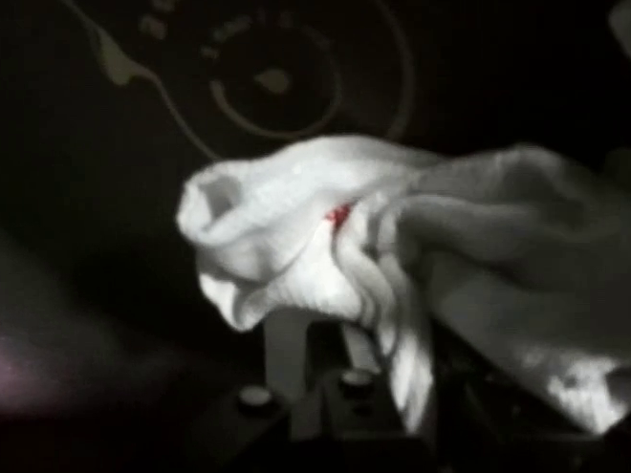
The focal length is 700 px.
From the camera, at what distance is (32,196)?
0.670 feet

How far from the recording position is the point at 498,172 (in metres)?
0.169

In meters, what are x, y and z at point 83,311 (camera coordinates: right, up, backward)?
(-0.075, -0.024, -0.222)

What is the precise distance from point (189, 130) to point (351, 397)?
8.4cm

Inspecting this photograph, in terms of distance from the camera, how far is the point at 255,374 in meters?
0.225

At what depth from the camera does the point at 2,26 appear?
16.5 cm

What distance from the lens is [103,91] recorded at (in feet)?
0.565

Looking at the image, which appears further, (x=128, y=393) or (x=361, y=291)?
(x=128, y=393)

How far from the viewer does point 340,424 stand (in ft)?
0.367

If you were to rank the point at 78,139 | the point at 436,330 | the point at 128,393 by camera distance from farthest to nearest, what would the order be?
the point at 128,393, the point at 78,139, the point at 436,330

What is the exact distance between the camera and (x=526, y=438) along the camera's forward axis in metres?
0.107

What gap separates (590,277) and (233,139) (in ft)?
0.296

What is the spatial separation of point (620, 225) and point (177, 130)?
10.7cm

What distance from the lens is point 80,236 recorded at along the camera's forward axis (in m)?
0.211

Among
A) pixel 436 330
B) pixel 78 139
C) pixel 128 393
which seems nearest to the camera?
pixel 436 330

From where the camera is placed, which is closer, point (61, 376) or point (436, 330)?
point (436, 330)

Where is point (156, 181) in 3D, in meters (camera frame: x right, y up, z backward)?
(-0.044, 0.015, -0.190)

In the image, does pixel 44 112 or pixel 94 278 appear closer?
pixel 44 112

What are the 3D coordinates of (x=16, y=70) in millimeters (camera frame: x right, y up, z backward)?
(-75, 42, -173)

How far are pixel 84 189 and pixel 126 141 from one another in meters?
0.027

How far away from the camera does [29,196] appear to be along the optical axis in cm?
20.4
